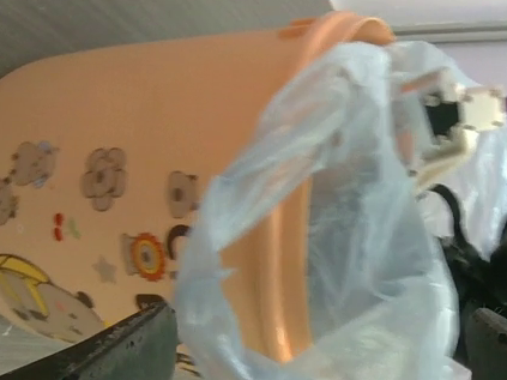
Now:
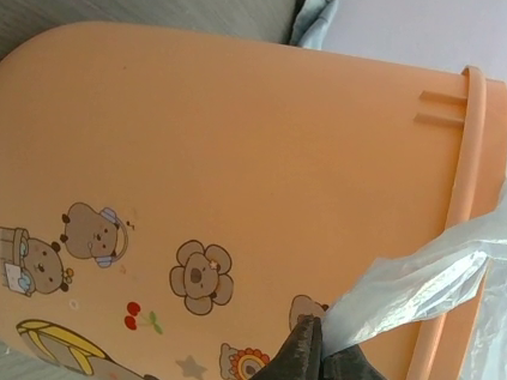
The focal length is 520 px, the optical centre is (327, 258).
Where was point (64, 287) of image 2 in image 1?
[12, 214]
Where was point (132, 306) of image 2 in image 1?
[58, 217]
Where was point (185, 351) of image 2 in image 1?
[97, 252]
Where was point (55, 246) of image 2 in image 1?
[7, 180]
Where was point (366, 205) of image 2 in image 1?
[223, 89]
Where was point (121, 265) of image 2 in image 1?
[50, 183]
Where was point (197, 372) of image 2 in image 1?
[109, 273]
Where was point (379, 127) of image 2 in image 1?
[244, 43]
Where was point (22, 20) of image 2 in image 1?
[25, 60]
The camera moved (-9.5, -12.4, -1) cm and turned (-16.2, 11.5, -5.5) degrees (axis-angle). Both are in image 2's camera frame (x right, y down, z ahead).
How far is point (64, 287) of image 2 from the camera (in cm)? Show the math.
Same point in image 1: (12, 214)
Lens distortion: small
With the camera's turn undone = (12, 214) rotated by (16.2, -11.5, 5.5) degrees = (-175, -10)
Parallax in y = -10 - 287 = -297 px
Pixels from centre = -10 - 258 = -268 px
Depth = (focal length × move down - pixels from centre × move ahead) / parallax = (520 × (-12.4) - (-268) × (-1)) / (-297) = (-6448 - 268) / (-297) = -6716 / (-297) = 22.6 cm
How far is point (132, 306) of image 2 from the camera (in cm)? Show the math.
Same point in image 1: (58, 217)
Lens distortion: small
With the camera's turn undone = (58, 217) rotated by (16.2, -11.5, 5.5) degrees = (-108, 4)
Parallax in y = 4 - 306 = -302 px
Pixels from centre = 4 - 258 = -254 px
Depth = (focal length × move down - pixels from centre × move ahead) / parallax = (520 × (-12.4) - (-254) × (-1)) / (-302) = (-6448 - 254) / (-302) = -6702 / (-302) = 22.2 cm
